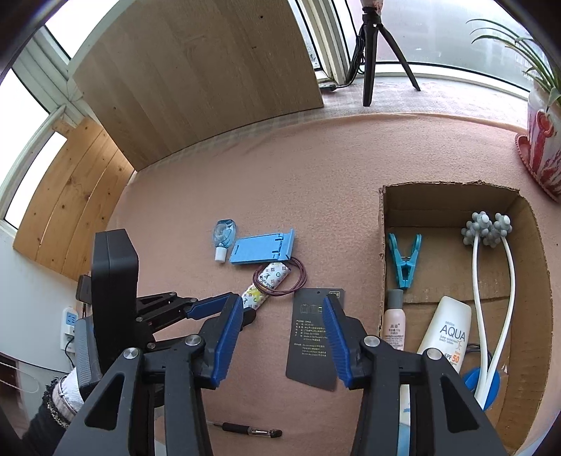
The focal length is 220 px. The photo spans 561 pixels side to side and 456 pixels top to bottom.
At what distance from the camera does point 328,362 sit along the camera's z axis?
174mm

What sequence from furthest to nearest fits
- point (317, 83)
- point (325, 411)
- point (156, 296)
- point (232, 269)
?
point (317, 83), point (232, 269), point (156, 296), point (325, 411)

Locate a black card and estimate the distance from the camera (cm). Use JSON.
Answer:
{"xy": [314, 337], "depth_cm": 18.9}

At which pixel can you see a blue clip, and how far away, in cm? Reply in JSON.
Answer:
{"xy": [403, 263], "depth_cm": 16.8}

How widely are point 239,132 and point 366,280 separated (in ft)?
1.20

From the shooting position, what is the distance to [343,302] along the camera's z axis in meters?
0.19

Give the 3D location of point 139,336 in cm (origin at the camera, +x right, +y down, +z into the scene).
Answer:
(-11.3, 7.4, 13.3)

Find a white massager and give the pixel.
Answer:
(487,274)

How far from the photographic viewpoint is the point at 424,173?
0.21 m

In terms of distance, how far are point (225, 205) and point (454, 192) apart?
28.4 cm

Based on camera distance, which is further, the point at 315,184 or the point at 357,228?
the point at 315,184

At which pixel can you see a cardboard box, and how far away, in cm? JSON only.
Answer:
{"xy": [456, 277], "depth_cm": 15.5}

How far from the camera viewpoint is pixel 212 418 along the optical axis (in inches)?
7.03

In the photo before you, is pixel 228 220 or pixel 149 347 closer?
pixel 149 347

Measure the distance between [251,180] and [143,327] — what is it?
241mm

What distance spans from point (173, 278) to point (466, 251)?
36.7cm

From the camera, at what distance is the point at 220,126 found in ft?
1.30

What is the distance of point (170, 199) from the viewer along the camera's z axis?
37.1cm

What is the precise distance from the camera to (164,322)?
0.18m

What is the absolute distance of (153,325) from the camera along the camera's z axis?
0.16m

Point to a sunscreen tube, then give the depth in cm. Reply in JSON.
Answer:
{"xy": [447, 333], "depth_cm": 12.4}

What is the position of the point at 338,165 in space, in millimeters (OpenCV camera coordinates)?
(75, -102, 264)
